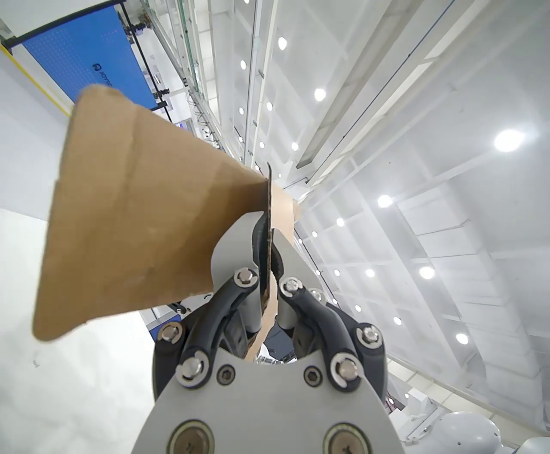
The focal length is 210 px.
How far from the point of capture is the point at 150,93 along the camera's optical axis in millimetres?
2815

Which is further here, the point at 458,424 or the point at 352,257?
the point at 352,257

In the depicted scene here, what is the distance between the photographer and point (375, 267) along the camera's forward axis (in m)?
4.731

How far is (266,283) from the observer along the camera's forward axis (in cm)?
12.1

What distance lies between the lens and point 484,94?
1863 mm

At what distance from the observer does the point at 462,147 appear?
228.4 cm

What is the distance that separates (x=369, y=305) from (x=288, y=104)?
5620 mm

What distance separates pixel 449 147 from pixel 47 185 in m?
4.121

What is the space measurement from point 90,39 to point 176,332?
3.230m

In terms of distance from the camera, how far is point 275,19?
3.510 metres

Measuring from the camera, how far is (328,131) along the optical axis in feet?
14.136

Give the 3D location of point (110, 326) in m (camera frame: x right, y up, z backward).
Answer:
(-0.310, -0.185, -0.387)

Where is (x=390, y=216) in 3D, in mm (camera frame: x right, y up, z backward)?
(2250, 297, -3709)

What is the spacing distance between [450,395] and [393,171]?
5.205 metres

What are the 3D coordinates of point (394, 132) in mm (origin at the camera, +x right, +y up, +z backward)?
(1846, 1456, -2905)

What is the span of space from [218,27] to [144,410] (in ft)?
21.550

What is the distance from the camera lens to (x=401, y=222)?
3596 millimetres

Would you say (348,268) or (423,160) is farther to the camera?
(348,268)

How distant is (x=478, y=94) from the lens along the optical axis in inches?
75.22

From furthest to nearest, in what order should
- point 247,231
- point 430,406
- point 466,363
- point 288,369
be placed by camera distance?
point 430,406
point 466,363
point 247,231
point 288,369

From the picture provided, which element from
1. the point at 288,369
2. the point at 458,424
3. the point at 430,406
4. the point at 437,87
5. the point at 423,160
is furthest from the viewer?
the point at 430,406

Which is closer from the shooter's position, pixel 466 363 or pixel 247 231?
pixel 247 231

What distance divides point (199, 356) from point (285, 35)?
5239 millimetres
